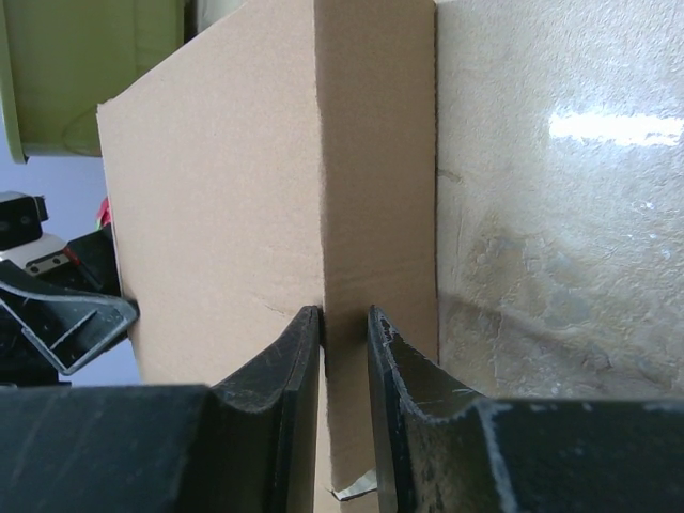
Along the camera's viewing axis, the point at (573,22) is 0.120 meters out.
The image puts the point at (455,322) at a depth of 0.169 meters.
The point at (158,122) appears at a camera distance of 0.219 meters.
In this image, the depth of the point at (257,87) is roughly 0.148 meters.
In this photo, of the point at (176,279) and the point at (462,255), the one closer to the camera is the point at (462,255).
The distance between the lens and the point at (59,239) is 0.379 meters.
Between the point at (59,239) and the point at (462,255), the distance is 0.377 meters.
